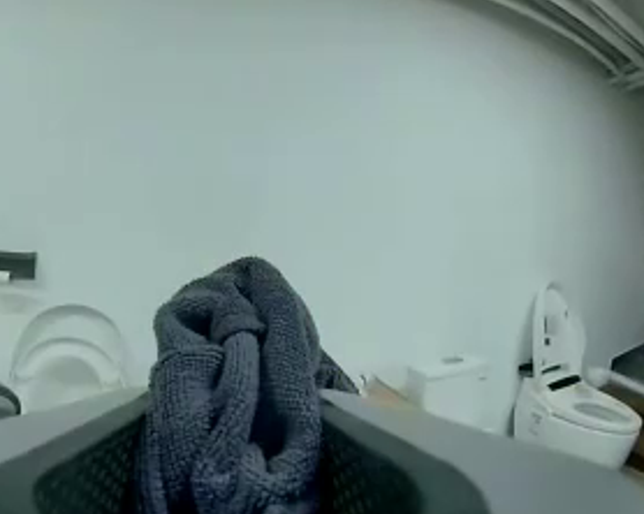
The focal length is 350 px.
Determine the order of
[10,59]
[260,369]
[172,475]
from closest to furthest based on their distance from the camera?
[172,475], [260,369], [10,59]

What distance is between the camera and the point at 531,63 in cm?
176.9

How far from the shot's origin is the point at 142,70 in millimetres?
962

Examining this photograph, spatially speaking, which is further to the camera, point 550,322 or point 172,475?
point 550,322

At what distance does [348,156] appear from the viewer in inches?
51.14

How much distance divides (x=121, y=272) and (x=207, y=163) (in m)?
0.462

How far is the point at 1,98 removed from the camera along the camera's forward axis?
757 mm

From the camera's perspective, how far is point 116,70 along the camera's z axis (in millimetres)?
925

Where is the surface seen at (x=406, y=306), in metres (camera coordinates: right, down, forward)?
(0.342, 0.201, 1.446)

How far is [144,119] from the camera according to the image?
0.983 meters

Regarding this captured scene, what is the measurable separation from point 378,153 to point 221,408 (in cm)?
136.3

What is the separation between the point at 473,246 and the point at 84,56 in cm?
173.7

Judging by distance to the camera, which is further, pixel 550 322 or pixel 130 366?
pixel 550 322

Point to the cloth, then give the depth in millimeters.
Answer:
[232,422], 87 millimeters

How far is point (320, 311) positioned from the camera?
4.239 feet

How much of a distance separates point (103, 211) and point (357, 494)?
3.717ft

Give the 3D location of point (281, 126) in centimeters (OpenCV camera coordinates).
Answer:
(-13.3, -46.5, 118.4)

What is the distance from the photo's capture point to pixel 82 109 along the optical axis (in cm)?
88.9
